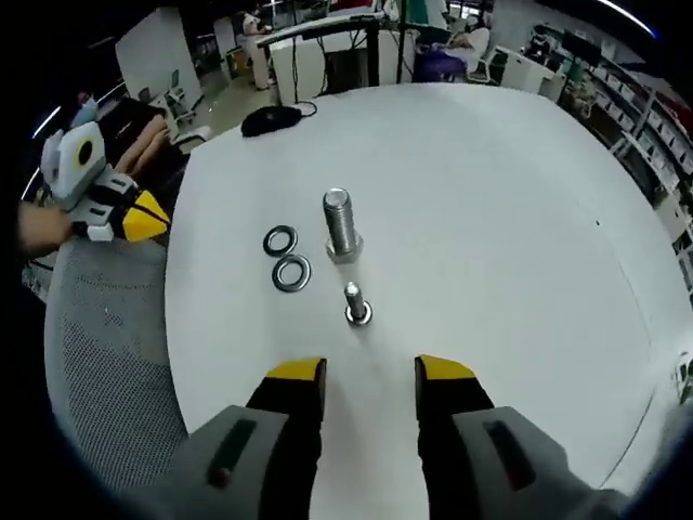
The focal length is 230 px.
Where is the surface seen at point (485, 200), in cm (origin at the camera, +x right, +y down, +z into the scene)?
(14.4, -6.6, 23.3)

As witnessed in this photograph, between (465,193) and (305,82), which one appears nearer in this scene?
(465,193)

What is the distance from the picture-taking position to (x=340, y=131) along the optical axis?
310 millimetres

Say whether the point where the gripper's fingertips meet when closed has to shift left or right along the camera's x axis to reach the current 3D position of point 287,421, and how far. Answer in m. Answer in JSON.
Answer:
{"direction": "left", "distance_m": 0.036}

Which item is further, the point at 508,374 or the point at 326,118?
the point at 326,118

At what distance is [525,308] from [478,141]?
26.7 cm

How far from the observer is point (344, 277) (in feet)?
0.64

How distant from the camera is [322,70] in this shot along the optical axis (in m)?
1.45

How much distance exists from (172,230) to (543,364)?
1.523 ft

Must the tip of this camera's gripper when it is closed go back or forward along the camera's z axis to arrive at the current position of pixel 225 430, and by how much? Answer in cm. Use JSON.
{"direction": "back", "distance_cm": 8.1}

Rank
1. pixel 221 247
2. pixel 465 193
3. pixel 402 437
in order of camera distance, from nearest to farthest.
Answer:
pixel 402 437 → pixel 221 247 → pixel 465 193

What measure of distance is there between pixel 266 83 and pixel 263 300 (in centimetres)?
346.0

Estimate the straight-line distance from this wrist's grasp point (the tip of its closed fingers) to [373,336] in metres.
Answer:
0.04

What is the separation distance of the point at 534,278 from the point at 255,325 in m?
0.27

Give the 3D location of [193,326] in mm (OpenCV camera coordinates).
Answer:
(-168, 68, 174)

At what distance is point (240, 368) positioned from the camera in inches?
6.18

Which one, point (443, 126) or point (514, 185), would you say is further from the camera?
point (443, 126)

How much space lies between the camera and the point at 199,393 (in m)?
0.14

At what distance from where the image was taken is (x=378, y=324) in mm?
174

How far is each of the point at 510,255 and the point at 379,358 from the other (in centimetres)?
16.3

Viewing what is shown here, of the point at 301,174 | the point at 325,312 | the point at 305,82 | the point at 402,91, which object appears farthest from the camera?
the point at 305,82

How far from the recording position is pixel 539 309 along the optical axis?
16.8 cm

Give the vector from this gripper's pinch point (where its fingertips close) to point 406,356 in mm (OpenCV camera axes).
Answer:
(23, 20, 33)

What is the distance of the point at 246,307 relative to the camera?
0.605 ft

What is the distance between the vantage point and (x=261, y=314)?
7.11 inches

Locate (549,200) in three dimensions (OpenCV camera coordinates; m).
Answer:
(0.266, -0.081, 0.235)

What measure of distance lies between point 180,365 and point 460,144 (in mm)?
450
